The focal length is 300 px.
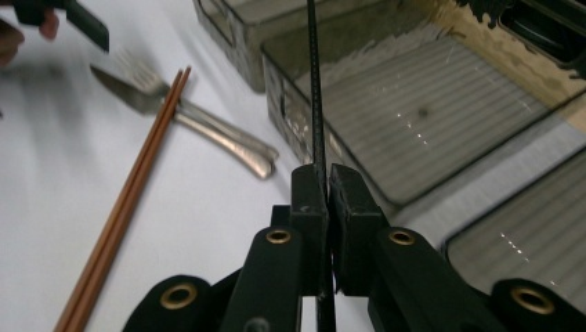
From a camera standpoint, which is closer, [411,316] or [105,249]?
[411,316]

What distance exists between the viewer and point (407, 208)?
153 millimetres

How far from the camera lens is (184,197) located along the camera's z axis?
0.785 feet

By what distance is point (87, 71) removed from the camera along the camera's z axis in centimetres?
31.5

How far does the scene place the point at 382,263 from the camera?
0.211 ft

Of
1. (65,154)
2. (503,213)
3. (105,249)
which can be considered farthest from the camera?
(65,154)

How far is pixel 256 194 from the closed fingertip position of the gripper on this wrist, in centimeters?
13.4

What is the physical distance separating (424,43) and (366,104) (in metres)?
0.122

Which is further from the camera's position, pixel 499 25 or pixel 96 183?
pixel 499 25

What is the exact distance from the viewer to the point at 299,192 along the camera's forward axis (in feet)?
0.269

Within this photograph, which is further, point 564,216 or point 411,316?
point 564,216

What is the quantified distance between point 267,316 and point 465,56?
1.214 ft

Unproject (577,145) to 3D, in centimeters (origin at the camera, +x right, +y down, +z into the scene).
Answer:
(25.1, -1.8, 26.4)

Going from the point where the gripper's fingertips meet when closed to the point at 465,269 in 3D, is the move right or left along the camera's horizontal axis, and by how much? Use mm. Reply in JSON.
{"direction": "right", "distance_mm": 112}

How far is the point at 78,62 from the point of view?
322 mm

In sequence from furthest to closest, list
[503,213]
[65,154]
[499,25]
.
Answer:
[499,25]
[65,154]
[503,213]

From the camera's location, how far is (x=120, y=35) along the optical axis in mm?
348

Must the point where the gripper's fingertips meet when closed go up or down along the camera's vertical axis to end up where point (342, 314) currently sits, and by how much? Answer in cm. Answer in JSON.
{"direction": "down", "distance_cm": 9.0}

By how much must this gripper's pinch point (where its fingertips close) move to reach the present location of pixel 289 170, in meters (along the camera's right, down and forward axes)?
(-0.011, -0.002, 0.139)

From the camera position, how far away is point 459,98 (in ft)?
0.966

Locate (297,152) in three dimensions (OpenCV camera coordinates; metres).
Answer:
(0.004, -0.011, 0.249)

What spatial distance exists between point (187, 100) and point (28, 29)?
235 mm

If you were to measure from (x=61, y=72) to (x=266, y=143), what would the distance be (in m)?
0.240

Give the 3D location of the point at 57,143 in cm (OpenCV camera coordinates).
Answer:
(-21.1, -2.0, 26.7)

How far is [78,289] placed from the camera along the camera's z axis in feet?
0.642

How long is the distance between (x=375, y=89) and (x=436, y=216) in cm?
13.9

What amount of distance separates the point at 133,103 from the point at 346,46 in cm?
20.9
